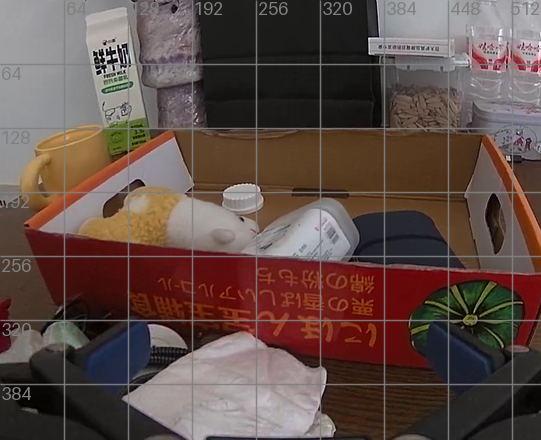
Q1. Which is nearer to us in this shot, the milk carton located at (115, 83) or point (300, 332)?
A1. Point (300, 332).

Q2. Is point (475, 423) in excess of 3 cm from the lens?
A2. Yes.

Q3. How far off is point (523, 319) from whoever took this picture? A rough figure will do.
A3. 18 cm.

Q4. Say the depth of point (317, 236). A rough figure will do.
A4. 25 cm.

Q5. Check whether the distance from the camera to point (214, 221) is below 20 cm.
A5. No.

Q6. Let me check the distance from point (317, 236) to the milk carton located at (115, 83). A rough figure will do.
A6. 50 cm.

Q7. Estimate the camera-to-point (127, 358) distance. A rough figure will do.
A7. 11 cm.

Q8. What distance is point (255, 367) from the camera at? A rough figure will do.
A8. 21 cm.

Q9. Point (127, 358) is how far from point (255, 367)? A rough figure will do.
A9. 11 cm.

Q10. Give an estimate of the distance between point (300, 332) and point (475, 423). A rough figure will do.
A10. 17 cm.

